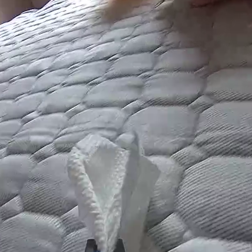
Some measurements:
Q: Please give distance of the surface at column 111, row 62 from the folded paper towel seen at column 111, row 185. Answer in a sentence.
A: I'd say 32.1 centimetres.
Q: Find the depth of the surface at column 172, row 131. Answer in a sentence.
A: I'd estimate 26.0 centimetres.
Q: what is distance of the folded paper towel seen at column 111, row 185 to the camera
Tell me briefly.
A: 13.5 centimetres, roughly.
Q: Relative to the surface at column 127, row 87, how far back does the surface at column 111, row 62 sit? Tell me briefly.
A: 8.4 centimetres behind.
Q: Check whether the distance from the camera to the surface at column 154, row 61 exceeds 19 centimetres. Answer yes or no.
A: yes
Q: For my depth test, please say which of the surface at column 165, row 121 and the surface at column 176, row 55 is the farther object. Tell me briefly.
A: Probably the surface at column 176, row 55.
